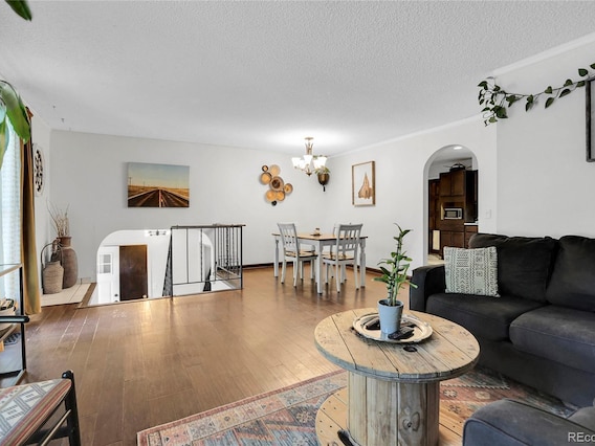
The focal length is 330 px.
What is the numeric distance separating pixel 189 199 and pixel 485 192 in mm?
4628

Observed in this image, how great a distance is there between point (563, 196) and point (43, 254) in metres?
5.95

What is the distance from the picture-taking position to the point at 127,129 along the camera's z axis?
16.3 feet

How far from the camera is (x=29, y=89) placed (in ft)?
10.9

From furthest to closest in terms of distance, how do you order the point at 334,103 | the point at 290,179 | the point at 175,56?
the point at 290,179
the point at 334,103
the point at 175,56

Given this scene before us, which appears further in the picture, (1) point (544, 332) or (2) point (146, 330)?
(2) point (146, 330)

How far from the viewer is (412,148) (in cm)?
525

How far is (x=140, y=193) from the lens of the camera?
18.1 ft

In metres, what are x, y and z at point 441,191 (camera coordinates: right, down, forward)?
(3.49, -0.77, 8.02)

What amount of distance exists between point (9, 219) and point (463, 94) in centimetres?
469

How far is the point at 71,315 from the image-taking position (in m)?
3.53

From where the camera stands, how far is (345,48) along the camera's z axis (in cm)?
254

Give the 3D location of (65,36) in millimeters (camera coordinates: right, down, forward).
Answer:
(-1610, -1299, 2331)

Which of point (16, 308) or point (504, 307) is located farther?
point (16, 308)

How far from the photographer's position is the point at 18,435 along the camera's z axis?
1.06 m

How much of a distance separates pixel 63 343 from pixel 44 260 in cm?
245

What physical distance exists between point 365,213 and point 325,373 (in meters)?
4.33

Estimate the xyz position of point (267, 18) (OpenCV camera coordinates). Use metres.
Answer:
(-0.19, -1.32, 2.15)

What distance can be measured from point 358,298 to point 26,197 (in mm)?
3813

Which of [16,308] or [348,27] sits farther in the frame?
[16,308]

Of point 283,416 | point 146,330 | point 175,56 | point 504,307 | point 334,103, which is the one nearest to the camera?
point 283,416

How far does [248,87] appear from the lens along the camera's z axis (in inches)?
129

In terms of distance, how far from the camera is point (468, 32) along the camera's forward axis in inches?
91.3
